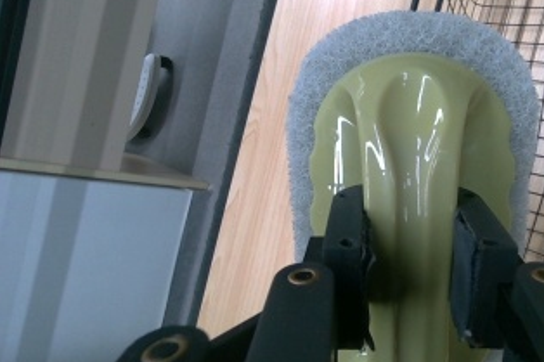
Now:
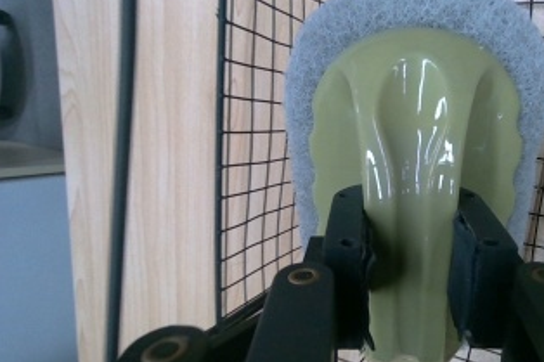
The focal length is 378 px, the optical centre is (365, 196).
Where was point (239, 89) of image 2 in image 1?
hidden
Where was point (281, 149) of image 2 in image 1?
hidden
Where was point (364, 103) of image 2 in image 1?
moved
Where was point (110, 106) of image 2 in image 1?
[281, 134]
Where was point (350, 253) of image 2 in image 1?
on the gripper
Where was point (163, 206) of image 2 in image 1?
hidden
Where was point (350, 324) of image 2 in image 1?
on the gripper
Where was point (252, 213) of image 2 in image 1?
hidden
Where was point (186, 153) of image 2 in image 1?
hidden
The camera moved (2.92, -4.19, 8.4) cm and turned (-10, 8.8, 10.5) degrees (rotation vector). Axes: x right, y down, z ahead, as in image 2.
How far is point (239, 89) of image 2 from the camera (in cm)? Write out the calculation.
Same point in image 1: hidden, so can't triangulate
Depth by eye: about 23.3 cm
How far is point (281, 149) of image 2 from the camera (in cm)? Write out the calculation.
Same point in image 1: hidden, so can't triangulate
Depth by eye: about 22.7 cm
